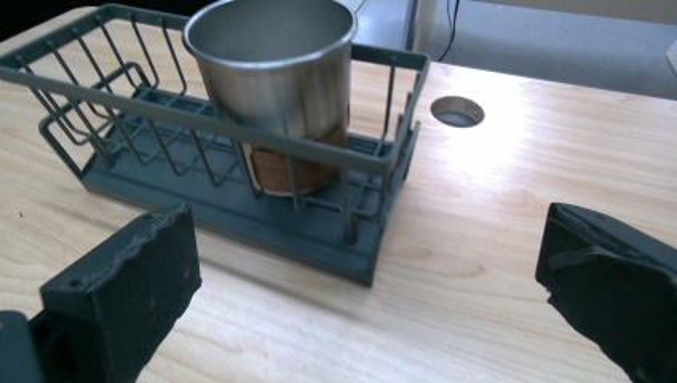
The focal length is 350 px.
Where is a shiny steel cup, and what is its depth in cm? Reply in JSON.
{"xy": [269, 45], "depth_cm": 19.4}
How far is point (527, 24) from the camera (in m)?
1.941
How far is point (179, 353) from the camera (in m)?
0.188
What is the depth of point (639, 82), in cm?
155.8
